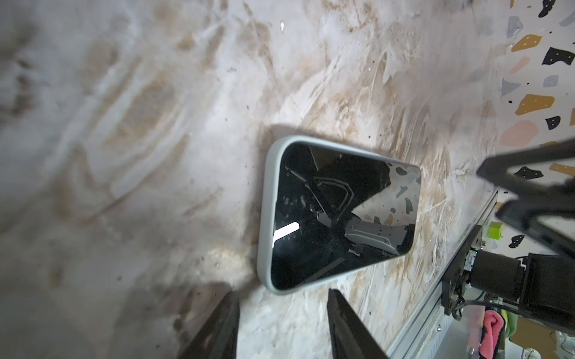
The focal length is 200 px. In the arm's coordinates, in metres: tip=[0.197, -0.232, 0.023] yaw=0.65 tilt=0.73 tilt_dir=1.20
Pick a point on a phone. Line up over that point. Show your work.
Phone: at (340, 201)
Spot straight below the gripper: (262, 289)
Gap right in the image ~ 0.045 m
Gap up in the image ~ 0.041 m
Image right, in the arm's axes = (cos(yaw), sin(yaw)) = (cos(0.65), sin(0.65)) = (0.796, 0.605)
Image up, in the arm's axes = (-sin(yaw), cos(yaw)) = (-0.605, 0.796)
Move = gap right * image right + gap up * image up = 0.045 * (0.796, 0.605) + 0.041 * (-0.605, 0.796) = (0.011, 0.060) m
Target = tip + move = (0.197, -0.232) + (0.011, 0.060) = (0.208, -0.172) m
Length of the move = sqrt(0.011**2 + 0.060**2) = 0.061 m
Lined up to begin with (within 0.02 m)? 0.061 >= 0.02, so no
